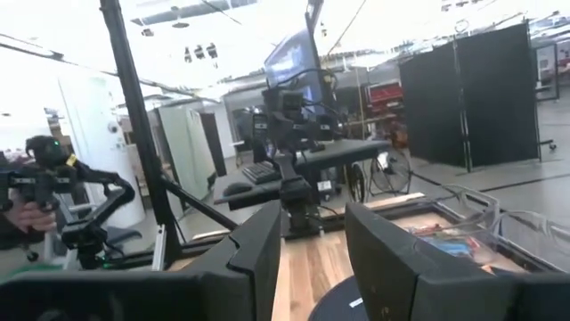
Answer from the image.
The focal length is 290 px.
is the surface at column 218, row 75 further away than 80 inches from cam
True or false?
True.
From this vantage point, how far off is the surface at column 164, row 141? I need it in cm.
It's roughly 459.3 centimetres from the lens.
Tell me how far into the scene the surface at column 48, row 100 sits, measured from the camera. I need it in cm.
367.0 centimetres, roughly.
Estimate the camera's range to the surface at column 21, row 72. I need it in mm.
Roughly 3600 millimetres.
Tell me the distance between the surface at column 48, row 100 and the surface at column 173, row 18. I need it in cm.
Approximately 206.5 centimetres.
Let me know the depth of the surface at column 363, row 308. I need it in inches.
About 18.2 inches.
